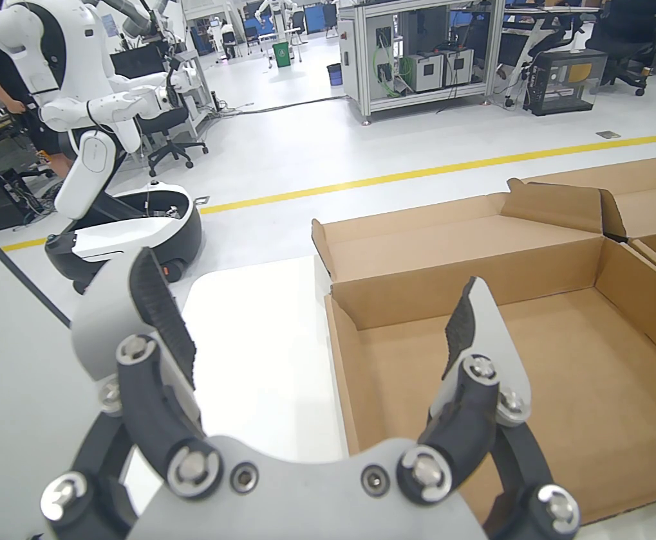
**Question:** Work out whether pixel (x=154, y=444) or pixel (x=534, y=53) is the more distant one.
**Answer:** pixel (x=534, y=53)

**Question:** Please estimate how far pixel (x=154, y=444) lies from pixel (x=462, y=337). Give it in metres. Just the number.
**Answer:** 0.09

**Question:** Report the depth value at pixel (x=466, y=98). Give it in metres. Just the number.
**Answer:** 2.96

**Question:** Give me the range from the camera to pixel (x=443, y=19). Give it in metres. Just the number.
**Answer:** 2.76

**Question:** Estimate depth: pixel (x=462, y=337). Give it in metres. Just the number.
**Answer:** 0.10

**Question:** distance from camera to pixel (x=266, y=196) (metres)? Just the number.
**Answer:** 2.10

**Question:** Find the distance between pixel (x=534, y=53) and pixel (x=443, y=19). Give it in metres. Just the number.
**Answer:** 0.85

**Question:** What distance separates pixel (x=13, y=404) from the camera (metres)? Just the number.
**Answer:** 0.38

